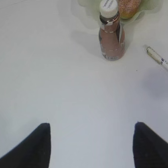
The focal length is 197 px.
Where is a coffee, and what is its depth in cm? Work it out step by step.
Position in the image: (111, 31)
Edge pixels: (99, 29), (122, 29)
Apparent span = 122 - 99 = 23 px
Actual span ≈ 4.8 cm
Distance = focal length · actual span / apparent span = 197 · 4.8 / 23 = 41.1 cm
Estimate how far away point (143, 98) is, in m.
0.444
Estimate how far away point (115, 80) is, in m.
0.472
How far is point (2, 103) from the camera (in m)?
0.507
